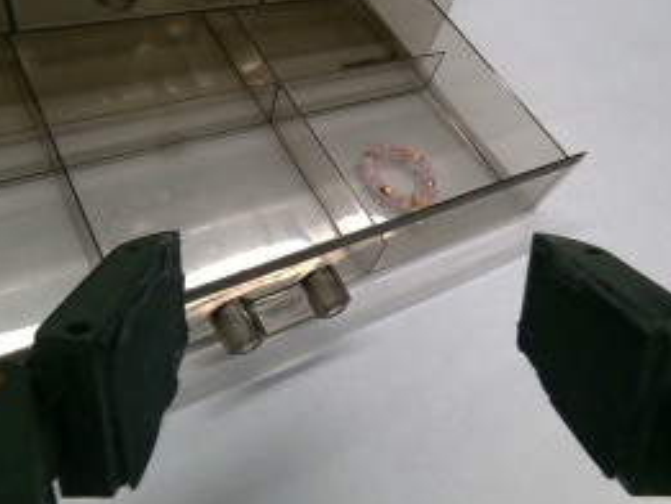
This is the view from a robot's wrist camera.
Of the surface at (127, 212) and the surface at (248, 479), the camera is closer to the surface at (248, 479).
The surface at (381, 286) lies at roughly 17 cm from the camera.
As far as I can tell, the surface at (440, 39) is 22 cm from the camera.
